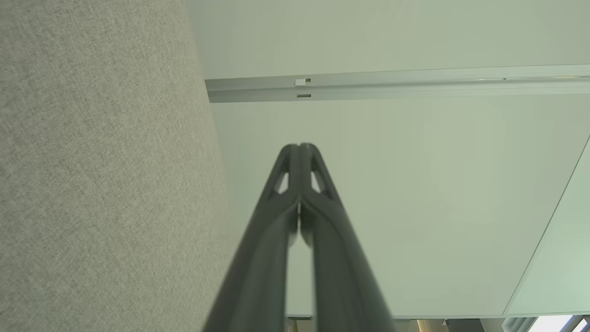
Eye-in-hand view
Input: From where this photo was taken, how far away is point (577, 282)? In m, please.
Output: 1.064 m
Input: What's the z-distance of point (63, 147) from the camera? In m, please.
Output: 0.172 m
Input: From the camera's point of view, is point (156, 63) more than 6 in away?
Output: yes
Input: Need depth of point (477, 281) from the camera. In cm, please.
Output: 110.0 cm
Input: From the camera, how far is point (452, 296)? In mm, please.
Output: 1153 mm
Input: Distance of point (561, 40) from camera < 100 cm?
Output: yes
